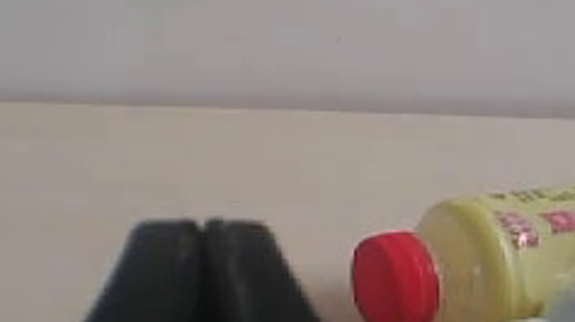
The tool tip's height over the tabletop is 23.5 cm.
